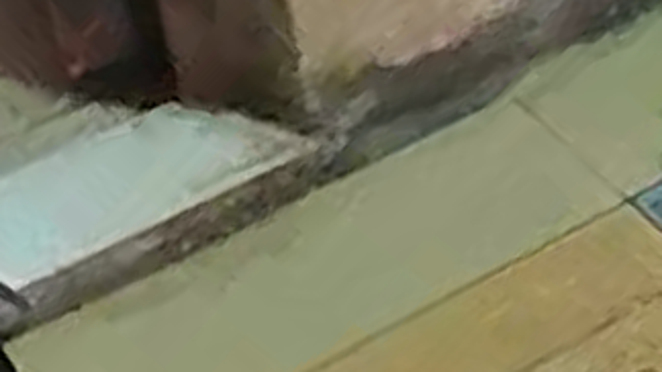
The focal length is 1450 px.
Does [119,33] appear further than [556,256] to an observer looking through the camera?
Yes

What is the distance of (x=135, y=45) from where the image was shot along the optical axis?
28.01 inches

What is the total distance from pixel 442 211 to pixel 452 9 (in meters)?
0.094

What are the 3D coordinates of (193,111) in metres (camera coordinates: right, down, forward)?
(-0.065, -0.035, 0.695)

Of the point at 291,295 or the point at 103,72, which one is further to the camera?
the point at 103,72

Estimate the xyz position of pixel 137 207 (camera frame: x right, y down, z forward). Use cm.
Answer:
(-8.7, 1.0, 66.3)

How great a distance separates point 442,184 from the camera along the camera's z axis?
69.5cm

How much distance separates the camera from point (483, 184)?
689mm

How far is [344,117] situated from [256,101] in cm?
4.1

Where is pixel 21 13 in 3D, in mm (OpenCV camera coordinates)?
(-157, -87, 754)

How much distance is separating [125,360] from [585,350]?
0.198m

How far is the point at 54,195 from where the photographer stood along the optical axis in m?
0.670

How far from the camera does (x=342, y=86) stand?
2.190ft

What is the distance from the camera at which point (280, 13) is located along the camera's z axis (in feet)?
2.086

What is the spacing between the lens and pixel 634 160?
67.6 centimetres

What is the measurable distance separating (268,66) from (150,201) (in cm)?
8.1

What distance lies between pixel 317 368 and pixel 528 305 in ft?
0.316

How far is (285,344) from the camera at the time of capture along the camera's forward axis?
0.634m

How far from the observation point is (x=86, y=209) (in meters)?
0.663

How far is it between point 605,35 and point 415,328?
0.209 m

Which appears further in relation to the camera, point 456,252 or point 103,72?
point 103,72
